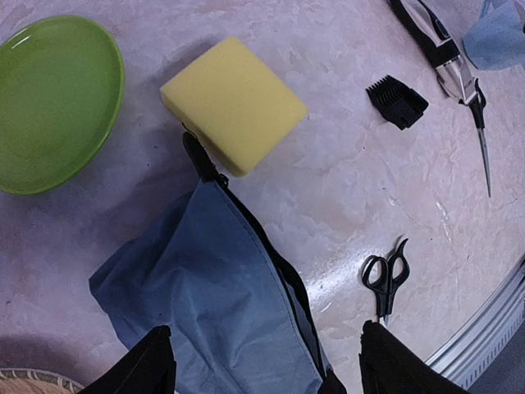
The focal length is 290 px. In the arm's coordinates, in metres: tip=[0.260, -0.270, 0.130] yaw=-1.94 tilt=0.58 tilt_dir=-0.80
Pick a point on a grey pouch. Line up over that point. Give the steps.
Grey pouch: pixel (205, 275)
Where the gripper would land: (233, 292)
Offset right in the picture ~ -0.016 m
Offset up in the picture ~ 0.010 m
Picture right, in the arm's axes = (cos(yaw), sin(yaw)) = (cos(-1.94), sin(-1.94)) = (-0.361, -0.933)
Picture up, in the arm's axes = (-sin(yaw), cos(yaw)) = (0.933, -0.361)
Move = offset right * picture right + offset up * picture up = -0.016 * (-0.361, -0.933) + 0.010 * (0.933, -0.361) = (0.015, 0.011) m
Goal = tip + move = (0.260, -0.270) + (0.015, 0.011) = (0.275, -0.259) m
Distance to move = sqrt(0.015**2 + 0.011**2) = 0.019 m
Lined up already (within 0.02 m)? 0.019 < 0.02, so yes
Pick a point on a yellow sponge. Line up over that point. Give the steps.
Yellow sponge: pixel (228, 98)
Where the gripper would land: (233, 292)
Offset right in the picture ~ 0.000 m
Offset up in the picture ~ 0.123 m
Picture right, in the arm's axes = (cos(yaw), sin(yaw)) = (cos(-1.94), sin(-1.94)) = (-0.361, -0.933)
Picture up, in the arm's axes = (-sin(yaw), cos(yaw)) = (0.933, -0.361)
Move = offset right * picture right + offset up * picture up = 0.000 * (-0.361, -0.933) + 0.123 * (0.933, -0.361) = (0.115, -0.044) m
Goal = tip + move = (0.260, -0.270) + (0.115, -0.044) = (0.375, -0.314) m
Distance to move = sqrt(0.115**2 + (-0.044)**2) = 0.123 m
Lined up already (within 0.02 m)? 0.123 >= 0.02, so no
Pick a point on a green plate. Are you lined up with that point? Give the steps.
Green plate: pixel (61, 65)
Where the gripper would land: (233, 292)
Offset right in the picture ~ -0.138 m
Offset up in the picture ~ 0.165 m
Picture right, in the arm's axes = (cos(yaw), sin(yaw)) = (cos(-1.94), sin(-1.94)) = (-0.361, -0.933)
Picture up, in the arm's axes = (-sin(yaw), cos(yaw)) = (0.933, -0.361)
Move = offset right * picture right + offset up * picture up = -0.138 * (-0.361, -0.933) + 0.165 * (0.933, -0.361) = (0.204, 0.069) m
Goal = tip + move = (0.260, -0.270) + (0.204, 0.069) = (0.464, -0.201) m
Distance to move = sqrt(0.204**2 + 0.069**2) = 0.215 m
Lined up (within 0.02 m)? 0.215 >= 0.02, so no
